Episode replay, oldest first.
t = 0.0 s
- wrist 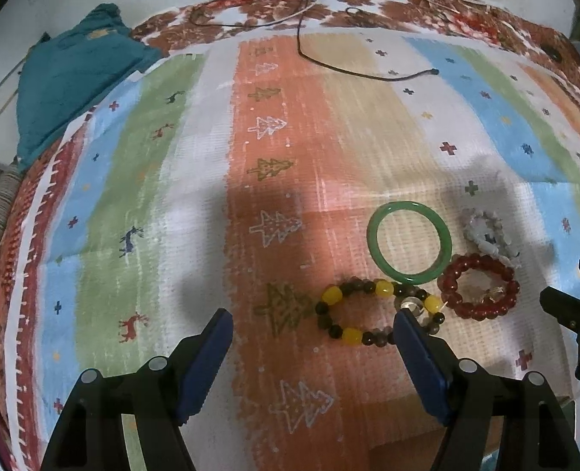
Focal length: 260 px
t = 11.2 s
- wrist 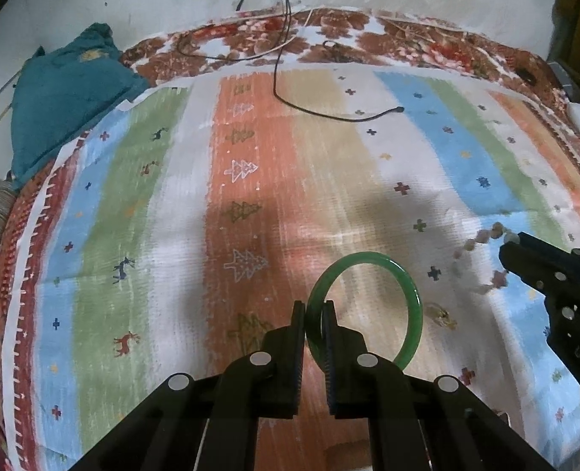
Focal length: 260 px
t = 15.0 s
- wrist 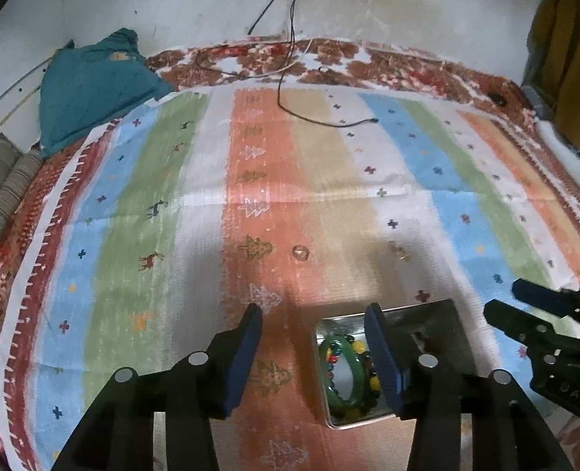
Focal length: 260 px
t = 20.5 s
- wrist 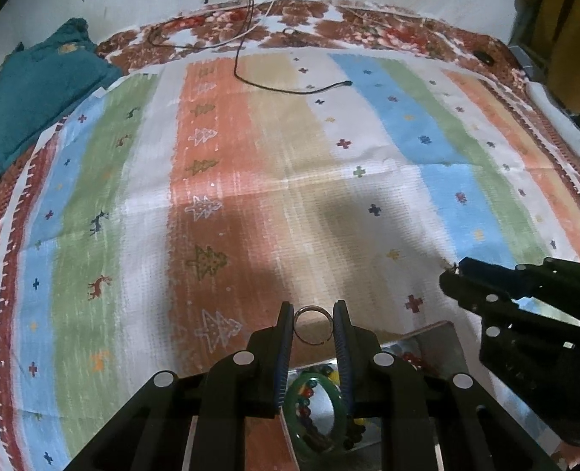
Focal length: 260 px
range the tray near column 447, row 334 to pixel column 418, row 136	316 mm.
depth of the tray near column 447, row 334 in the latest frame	166 mm.
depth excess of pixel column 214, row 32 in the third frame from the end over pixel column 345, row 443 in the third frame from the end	404 mm.
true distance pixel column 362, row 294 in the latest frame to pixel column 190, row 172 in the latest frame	244 mm.
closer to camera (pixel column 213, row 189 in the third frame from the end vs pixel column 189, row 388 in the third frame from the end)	Pixel column 189, row 388 in the third frame from the end.
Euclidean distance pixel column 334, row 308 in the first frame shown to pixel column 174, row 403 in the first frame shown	136 mm.
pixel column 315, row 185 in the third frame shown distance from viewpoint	385 mm.
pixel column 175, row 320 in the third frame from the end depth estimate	221 mm.
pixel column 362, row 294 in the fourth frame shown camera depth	241 mm.
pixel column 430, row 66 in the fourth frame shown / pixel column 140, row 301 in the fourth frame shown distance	820 mm.
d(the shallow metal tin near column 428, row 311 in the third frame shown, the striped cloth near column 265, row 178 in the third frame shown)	287 mm.
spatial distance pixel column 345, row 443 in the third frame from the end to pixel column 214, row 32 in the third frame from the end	905 mm.
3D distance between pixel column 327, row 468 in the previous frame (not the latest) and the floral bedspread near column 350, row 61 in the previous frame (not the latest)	980 mm.
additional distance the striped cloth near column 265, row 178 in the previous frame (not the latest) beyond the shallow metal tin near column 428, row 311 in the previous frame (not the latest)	168 mm.
